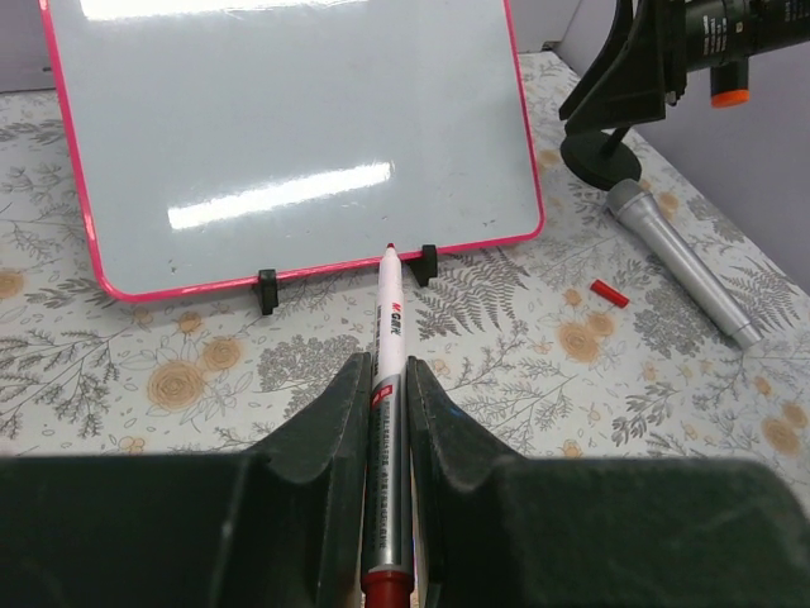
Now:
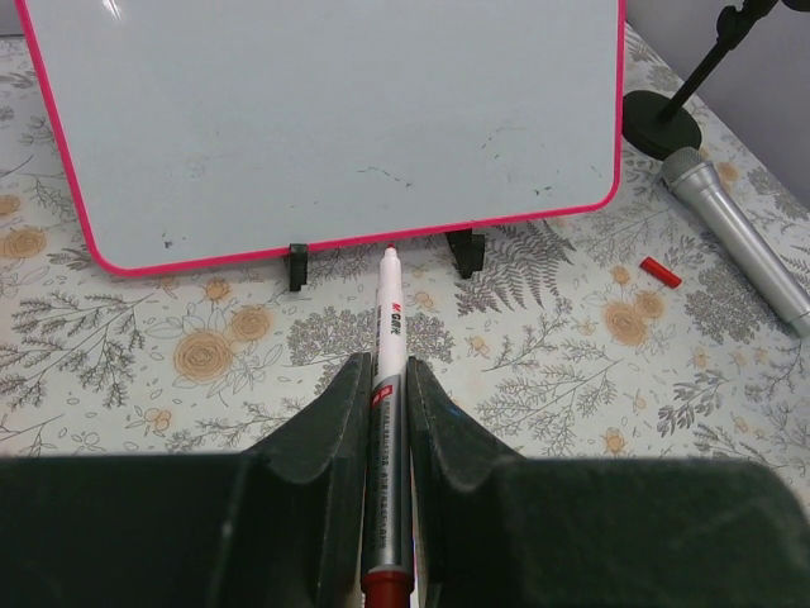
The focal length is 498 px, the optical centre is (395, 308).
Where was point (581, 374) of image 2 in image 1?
[538, 390]
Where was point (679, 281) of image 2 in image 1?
[627, 301]
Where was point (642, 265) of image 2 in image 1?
[592, 287]
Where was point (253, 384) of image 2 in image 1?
[225, 410]
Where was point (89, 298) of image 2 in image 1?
[65, 334]
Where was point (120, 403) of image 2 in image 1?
[95, 433]
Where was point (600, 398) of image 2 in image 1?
[557, 412]
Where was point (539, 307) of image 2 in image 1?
[497, 329]
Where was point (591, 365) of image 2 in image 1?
[548, 381]
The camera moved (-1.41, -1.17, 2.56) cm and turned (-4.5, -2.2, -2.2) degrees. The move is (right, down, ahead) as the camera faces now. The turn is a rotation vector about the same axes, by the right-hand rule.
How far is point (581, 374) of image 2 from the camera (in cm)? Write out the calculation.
Same point in image 1: (538, 390)
Lens distortion: small
Corrected for the turn = (538, 390) rotated by (4.5, 2.2, 2.2) degrees = (555, 357)
Shift in x = 555 - 581 = -26 px
Pixels from centre = 555 - 395 = 160 px
Depth = (focal length × move right - pixels from centre × move ahead) / shift = (498 × (-1.41) - 160 × 2.56) / (-26) = (-702.18 - 409.6) / (-26) = -1111.78 / (-26) = 42.8 cm
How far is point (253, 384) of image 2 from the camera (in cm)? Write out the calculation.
Same point in image 1: (225, 410)
Lens distortion: small
Corrected for the turn = (225, 410) rotated by (4.5, 2.2, 2.2) degrees = (245, 363)
Shift in y = 363 - 384 = -21 px
Pixels from centre = 363 - 308 = 55 px
Depth = (focal length × move down - pixels from centre × move ahead) / shift = (498 × (-1.17) - 55 × 2.56) / (-21) = (-582.66 - 140.8) / (-21) = -723.46 / (-21) = 34.5 cm
